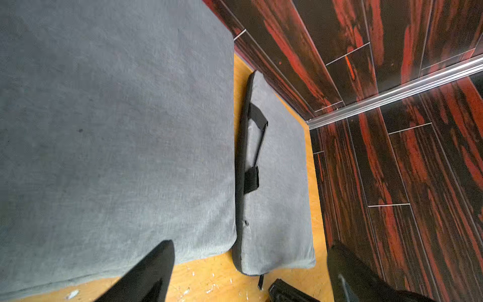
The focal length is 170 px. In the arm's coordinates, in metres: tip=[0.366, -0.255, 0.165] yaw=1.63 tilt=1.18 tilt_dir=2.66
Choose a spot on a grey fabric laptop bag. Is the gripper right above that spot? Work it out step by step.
Grey fabric laptop bag: pixel (274, 243)
Where the gripper would land: (152, 242)
Offset right in the image ≈ 0.226 m
Offset up in the image ≈ -0.006 m
Image right, in the arm's axes = (cos(yaw), sin(yaw)) = (cos(1.63), sin(1.63)) = (-0.059, 0.998)
Image up, in the arm's axes = (-sin(yaw), cos(yaw)) = (-0.998, -0.059)
Move = offset right * image right + offset up * image up = 0.226 * (-0.059, 0.998) + (-0.006) * (-0.998, -0.059) = (-0.007, 0.226) m
New position = tip + move = (0.366, -0.255) + (-0.007, 0.226) = (0.359, -0.029) m
Distance to move = sqrt((-0.007)^2 + 0.226^2) = 0.226 m
Lined up (within 0.02 m)? 0.226 >= 0.02, so no
